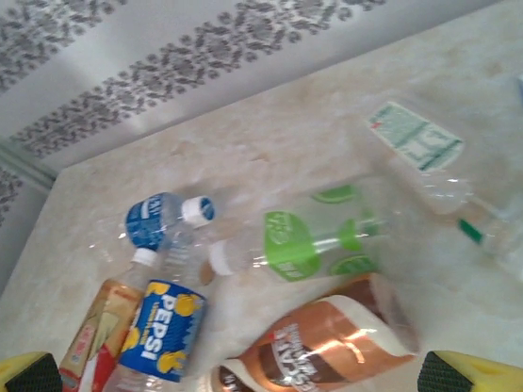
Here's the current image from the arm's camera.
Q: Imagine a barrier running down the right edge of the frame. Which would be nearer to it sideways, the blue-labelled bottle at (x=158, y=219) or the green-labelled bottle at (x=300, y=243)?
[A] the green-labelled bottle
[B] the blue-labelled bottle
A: [A] the green-labelled bottle
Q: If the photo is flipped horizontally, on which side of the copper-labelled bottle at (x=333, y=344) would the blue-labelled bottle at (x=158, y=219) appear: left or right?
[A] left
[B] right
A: [B] right
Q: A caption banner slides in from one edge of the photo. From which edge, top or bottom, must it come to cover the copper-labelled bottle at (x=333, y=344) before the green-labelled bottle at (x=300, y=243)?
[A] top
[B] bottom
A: [B] bottom
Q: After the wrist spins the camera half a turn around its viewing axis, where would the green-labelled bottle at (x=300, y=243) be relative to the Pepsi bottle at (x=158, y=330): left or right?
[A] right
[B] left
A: [B] left
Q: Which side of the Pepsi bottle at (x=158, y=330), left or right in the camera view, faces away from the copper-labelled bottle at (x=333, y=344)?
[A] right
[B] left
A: [B] left
